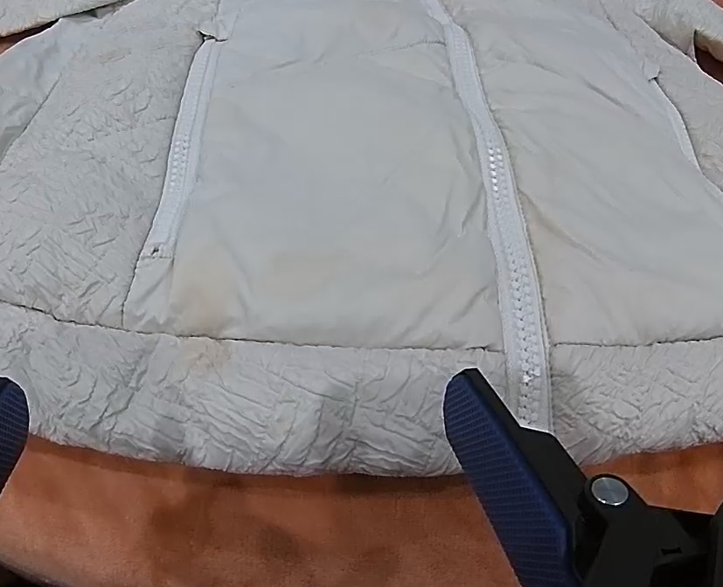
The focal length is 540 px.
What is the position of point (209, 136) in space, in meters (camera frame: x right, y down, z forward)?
(-0.071, -0.074, 0.240)

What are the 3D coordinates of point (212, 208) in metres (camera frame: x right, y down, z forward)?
(-0.061, -0.035, 0.214)

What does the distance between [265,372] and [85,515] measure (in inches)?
3.80

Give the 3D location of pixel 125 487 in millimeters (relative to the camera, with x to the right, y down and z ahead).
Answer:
(-88, 79, 189)

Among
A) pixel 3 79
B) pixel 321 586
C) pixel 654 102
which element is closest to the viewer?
pixel 321 586

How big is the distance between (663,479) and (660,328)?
0.07m

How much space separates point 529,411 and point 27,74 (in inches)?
13.17

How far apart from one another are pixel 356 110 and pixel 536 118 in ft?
0.32

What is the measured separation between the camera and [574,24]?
34.1 centimetres

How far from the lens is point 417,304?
0.19 m

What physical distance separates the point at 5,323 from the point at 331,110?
177mm

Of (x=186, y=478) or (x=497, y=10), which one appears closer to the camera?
(x=186, y=478)

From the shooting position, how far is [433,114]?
25.1 cm

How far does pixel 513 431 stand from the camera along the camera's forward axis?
97mm

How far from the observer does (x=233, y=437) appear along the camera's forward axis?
172 mm

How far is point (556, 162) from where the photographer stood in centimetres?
24.7

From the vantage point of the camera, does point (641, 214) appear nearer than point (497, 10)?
Yes

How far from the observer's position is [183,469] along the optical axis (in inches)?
7.72

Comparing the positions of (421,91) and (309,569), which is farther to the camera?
(421,91)

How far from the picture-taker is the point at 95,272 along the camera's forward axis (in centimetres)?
19.7

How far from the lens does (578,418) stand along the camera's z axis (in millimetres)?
186

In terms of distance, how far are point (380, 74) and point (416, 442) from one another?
0.612 feet

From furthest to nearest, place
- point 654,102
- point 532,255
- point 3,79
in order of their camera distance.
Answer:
point 654,102, point 3,79, point 532,255
